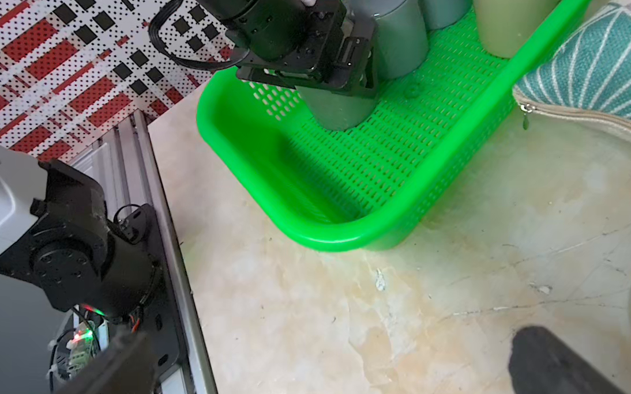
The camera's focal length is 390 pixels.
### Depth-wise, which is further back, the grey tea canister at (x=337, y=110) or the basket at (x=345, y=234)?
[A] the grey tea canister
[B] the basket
A

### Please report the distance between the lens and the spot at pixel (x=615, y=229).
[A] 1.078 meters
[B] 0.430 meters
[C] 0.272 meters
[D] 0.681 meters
C

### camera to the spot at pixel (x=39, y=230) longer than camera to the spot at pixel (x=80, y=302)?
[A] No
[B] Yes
A

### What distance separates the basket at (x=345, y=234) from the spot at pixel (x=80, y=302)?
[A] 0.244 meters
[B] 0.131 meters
A

